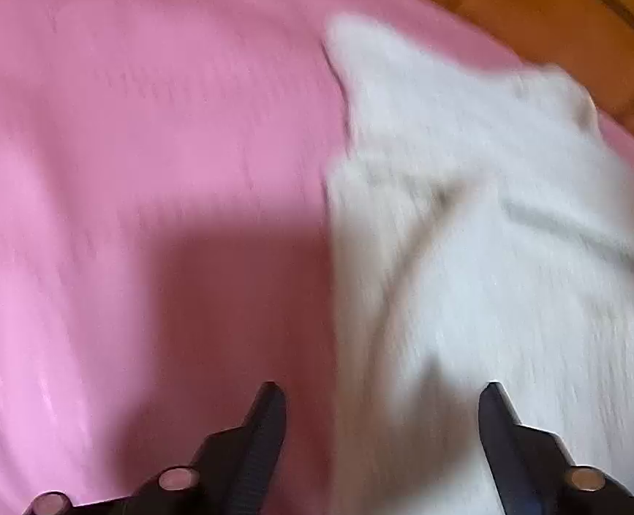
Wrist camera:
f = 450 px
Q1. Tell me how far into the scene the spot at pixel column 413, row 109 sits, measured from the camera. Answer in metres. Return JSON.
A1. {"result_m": 0.26}

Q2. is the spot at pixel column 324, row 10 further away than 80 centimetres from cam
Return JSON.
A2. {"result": false}

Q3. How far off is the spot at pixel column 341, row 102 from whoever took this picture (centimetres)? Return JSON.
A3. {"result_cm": 26}

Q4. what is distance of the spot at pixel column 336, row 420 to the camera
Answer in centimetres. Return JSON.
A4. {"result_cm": 15}

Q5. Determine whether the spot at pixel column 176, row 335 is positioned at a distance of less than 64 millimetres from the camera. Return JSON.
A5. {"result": false}

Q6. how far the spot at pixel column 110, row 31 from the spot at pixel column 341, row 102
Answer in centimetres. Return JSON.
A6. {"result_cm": 14}

